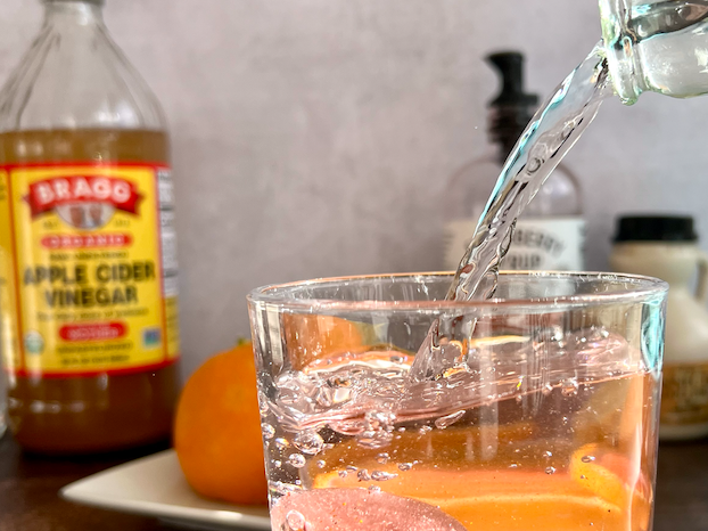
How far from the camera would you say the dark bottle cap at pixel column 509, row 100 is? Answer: That's 0.543 m.
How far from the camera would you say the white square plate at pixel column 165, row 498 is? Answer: That's 0.422 m.
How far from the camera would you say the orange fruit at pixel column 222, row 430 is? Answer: That's 0.419 m.
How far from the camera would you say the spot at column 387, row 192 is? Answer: That's 0.599 m.
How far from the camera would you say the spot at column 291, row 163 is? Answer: That's 0.599 m.
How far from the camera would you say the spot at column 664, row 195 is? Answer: That's 0.602 m.
